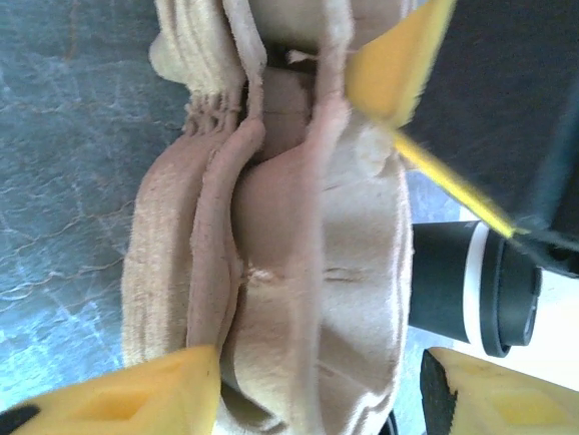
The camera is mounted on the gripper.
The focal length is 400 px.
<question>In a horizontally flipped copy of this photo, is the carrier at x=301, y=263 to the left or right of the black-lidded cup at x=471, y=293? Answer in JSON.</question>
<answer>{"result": "right"}</answer>
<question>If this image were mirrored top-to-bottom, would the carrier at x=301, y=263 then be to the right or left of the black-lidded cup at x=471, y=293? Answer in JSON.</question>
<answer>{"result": "left"}</answer>
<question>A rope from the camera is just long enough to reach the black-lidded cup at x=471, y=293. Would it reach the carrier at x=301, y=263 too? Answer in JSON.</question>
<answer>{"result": "yes"}</answer>
